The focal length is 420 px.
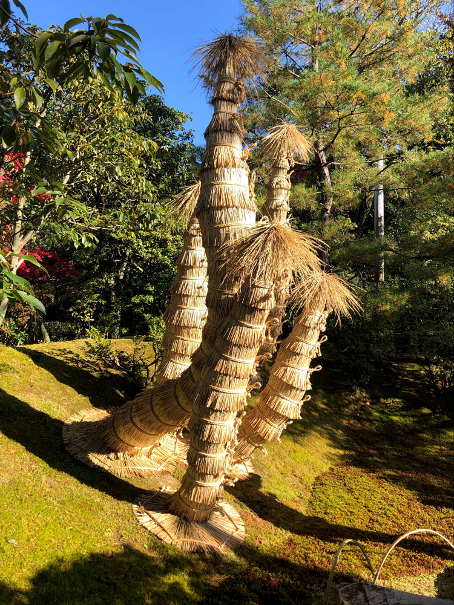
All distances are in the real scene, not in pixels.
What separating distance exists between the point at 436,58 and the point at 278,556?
389 inches

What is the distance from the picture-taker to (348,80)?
6.41 m

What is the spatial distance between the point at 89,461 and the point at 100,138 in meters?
3.63

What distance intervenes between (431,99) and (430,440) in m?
6.00

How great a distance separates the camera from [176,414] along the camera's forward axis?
371 centimetres

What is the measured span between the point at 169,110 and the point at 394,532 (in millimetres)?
9365

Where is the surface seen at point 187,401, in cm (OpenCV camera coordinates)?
(-33, 84, 357)

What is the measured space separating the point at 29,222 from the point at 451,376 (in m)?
7.96

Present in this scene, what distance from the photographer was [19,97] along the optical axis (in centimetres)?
190

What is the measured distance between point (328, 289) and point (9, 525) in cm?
311

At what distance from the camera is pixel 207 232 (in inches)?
126

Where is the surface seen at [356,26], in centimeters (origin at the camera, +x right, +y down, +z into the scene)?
(227, -481, 734)

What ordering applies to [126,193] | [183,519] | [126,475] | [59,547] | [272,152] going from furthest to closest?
[126,193] → [272,152] → [126,475] → [183,519] → [59,547]

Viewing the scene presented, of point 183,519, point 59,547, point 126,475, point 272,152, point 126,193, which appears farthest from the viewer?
point 126,193

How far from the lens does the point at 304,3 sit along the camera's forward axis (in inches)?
308

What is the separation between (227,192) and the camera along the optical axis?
122 inches

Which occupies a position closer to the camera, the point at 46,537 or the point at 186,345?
the point at 46,537

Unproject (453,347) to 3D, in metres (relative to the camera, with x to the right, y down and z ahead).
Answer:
(4.46, 0.89, 8.30)

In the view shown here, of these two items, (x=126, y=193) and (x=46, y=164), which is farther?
(x=126, y=193)

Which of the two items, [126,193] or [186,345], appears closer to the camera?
[186,345]

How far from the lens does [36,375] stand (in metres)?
5.43

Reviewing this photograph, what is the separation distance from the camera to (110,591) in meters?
2.74

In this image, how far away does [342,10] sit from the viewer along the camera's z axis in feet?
25.1
